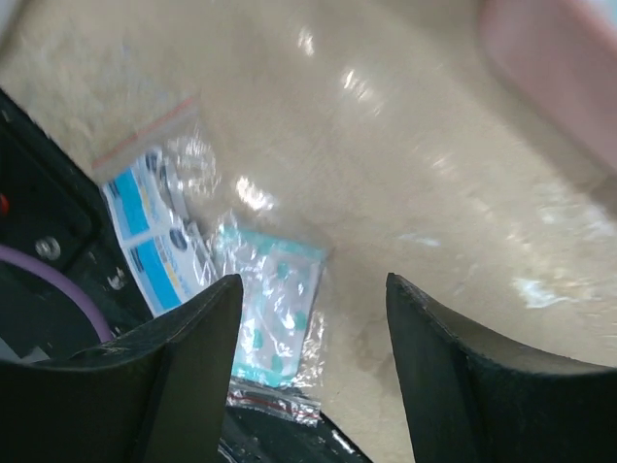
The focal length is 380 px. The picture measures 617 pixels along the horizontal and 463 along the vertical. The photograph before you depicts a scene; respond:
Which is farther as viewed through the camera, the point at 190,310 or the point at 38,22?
the point at 38,22

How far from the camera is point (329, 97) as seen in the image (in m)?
0.224

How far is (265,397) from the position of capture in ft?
0.778

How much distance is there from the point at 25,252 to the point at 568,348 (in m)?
0.347

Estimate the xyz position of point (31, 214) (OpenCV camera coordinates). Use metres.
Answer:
(-0.187, -0.011, 0.260)

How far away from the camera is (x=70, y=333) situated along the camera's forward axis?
0.261 m

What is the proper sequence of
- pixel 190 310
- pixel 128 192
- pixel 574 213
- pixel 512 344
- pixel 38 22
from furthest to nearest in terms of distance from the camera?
pixel 38 22 → pixel 128 192 → pixel 574 213 → pixel 190 310 → pixel 512 344

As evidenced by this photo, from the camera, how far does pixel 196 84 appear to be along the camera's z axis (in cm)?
24.0

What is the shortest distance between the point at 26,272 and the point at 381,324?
24.1 cm

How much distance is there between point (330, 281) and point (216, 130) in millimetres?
117

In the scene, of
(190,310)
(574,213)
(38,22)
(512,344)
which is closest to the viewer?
(512,344)

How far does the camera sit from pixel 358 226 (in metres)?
0.225

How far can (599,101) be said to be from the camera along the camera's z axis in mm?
196

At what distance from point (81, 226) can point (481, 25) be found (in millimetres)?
270

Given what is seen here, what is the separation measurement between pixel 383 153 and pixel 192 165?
117 millimetres

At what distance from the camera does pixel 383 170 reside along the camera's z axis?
221 mm

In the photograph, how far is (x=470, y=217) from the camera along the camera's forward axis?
212 millimetres

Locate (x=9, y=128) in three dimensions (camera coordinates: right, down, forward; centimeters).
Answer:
(-20.3, -7.0, 26.1)

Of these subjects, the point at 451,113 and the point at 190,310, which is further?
the point at 451,113

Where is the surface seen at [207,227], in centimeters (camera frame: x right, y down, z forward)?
(-6.2, -0.2, 23.7)

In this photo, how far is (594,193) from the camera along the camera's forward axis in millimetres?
199

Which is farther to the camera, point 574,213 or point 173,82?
point 173,82

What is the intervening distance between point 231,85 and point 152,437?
211 mm
